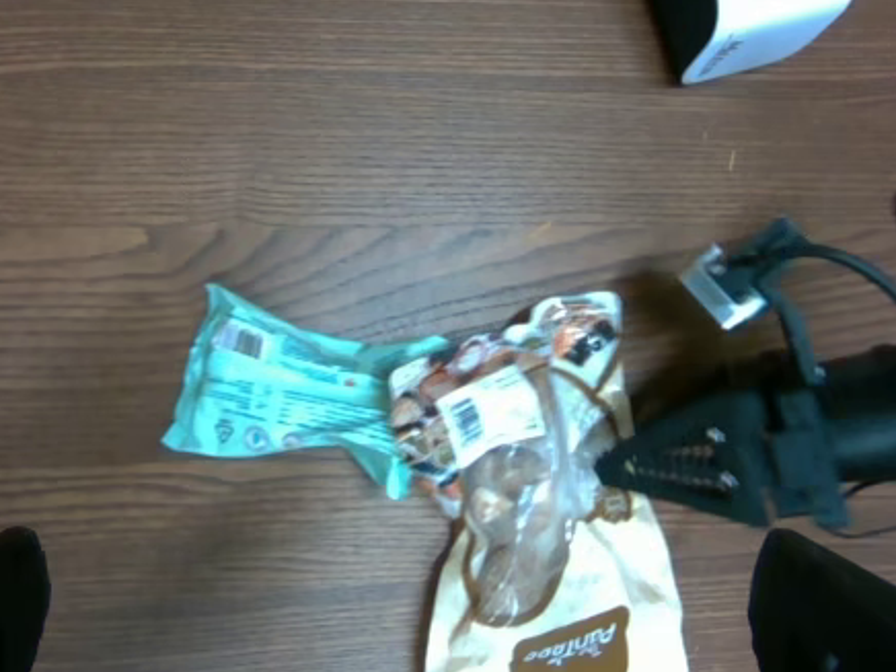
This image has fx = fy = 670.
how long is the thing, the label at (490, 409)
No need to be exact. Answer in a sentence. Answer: I'd say 2 inches.
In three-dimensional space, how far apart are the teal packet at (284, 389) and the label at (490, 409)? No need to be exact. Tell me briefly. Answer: Close to 4 inches.
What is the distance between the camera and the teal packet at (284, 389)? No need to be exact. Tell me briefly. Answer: Estimated at 13 inches.
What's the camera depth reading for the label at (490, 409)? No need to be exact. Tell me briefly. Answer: Depth: 14 inches.
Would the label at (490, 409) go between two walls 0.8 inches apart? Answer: no
